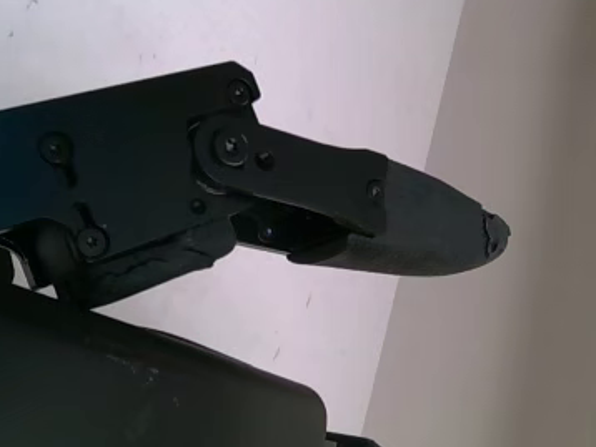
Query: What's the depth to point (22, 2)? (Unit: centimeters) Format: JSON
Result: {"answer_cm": 22.2}
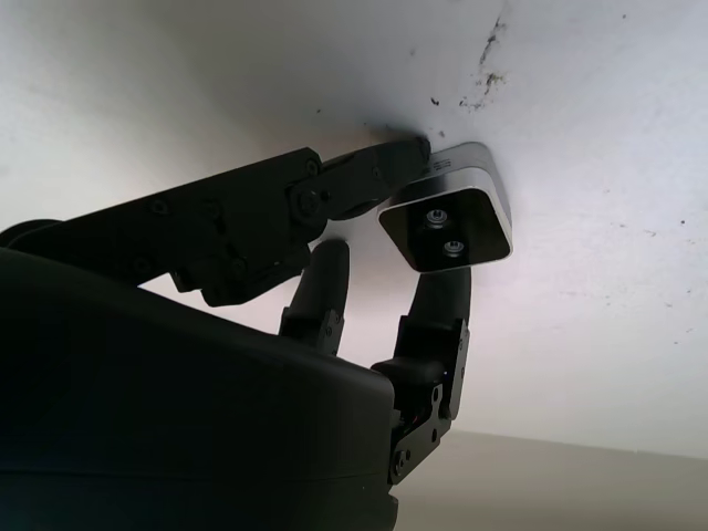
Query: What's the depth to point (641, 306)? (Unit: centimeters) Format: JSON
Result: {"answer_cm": 24.4}
